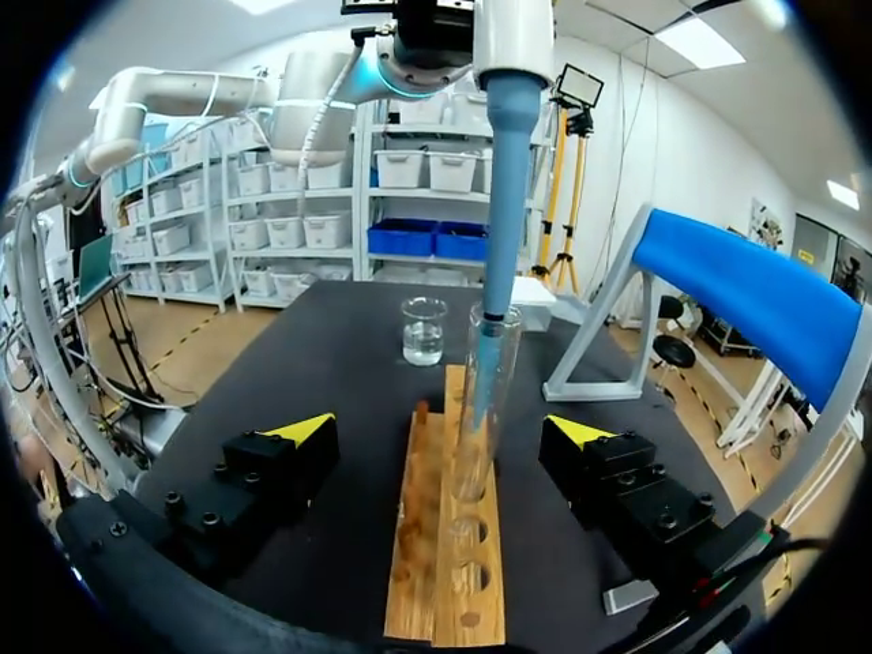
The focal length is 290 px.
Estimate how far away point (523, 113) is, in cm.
6.7
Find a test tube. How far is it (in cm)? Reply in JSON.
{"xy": [492, 361], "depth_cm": 10.8}
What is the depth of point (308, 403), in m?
0.322
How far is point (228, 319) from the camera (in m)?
1.922
